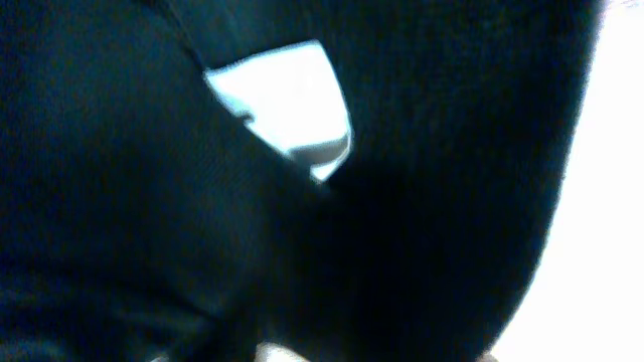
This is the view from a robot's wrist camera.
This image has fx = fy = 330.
camera to point (598, 185) distance pls
In centimeters, please. Roughly is fine.
Answer:
10 centimeters
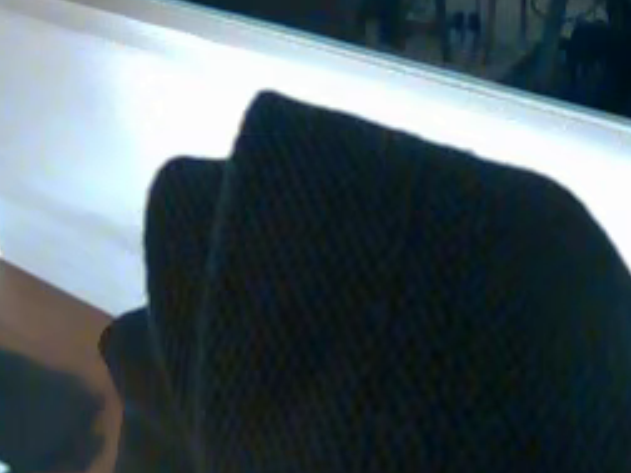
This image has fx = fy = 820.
camera to point (21, 394) distance pls
In centimeters, please. Roughly is fine.
Answer:
84 centimeters
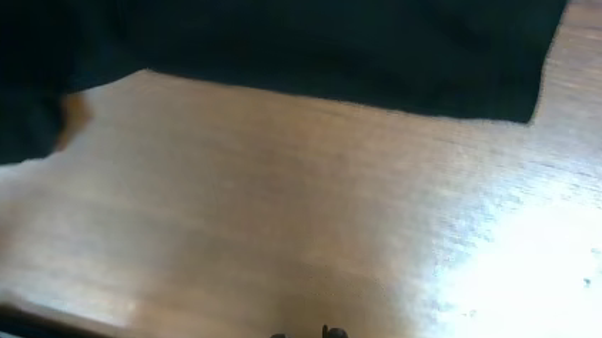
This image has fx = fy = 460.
camera to point (432, 295) distance pls
In centimeters, please. Roughly is fine.
Answer:
32 centimeters
